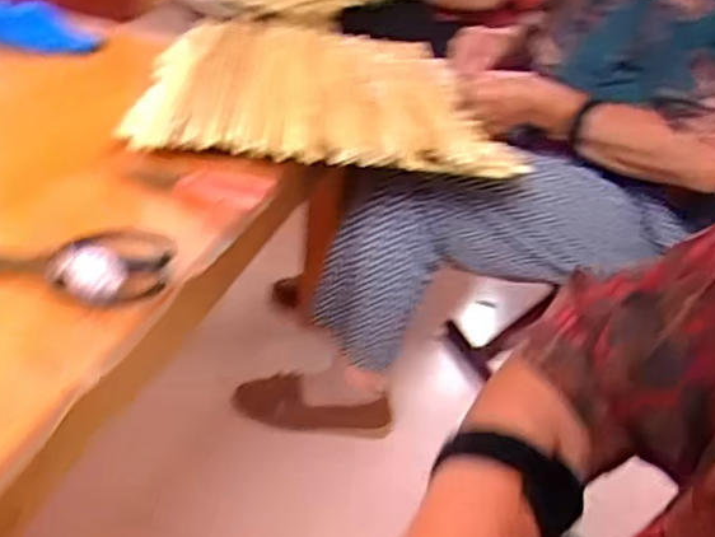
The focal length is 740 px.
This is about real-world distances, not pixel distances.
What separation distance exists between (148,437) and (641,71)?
0.74 meters

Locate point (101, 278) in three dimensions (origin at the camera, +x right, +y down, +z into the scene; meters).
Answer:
(-0.193, 0.007, 0.535)

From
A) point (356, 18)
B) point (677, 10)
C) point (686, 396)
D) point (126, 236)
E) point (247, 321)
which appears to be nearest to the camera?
point (686, 396)

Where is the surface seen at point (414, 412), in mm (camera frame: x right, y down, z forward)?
(82, 216, 1108)

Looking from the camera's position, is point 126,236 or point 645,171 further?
point 645,171

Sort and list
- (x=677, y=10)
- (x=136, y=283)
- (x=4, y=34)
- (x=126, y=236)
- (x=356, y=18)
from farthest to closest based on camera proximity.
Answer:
(x=356, y=18) > (x=4, y=34) > (x=677, y=10) > (x=126, y=236) > (x=136, y=283)

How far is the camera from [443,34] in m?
1.75

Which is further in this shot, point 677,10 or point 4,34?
point 4,34

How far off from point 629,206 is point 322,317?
403mm

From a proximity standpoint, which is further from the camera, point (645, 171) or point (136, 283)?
point (645, 171)

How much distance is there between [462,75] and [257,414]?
54.5 cm

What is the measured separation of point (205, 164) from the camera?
0.74 meters

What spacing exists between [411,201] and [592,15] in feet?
0.99

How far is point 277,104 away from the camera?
90.2 cm

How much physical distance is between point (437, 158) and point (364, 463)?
0.49 m

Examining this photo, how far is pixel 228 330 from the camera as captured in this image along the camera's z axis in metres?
1.26

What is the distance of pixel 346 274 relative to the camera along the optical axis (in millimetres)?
965

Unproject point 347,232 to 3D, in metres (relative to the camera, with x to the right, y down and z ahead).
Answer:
(-0.014, -0.045, 0.950)

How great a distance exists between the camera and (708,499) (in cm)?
23.1

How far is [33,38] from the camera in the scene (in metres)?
0.99

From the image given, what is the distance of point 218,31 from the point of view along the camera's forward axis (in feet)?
3.59

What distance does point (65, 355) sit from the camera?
49.0cm

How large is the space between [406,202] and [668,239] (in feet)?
0.99
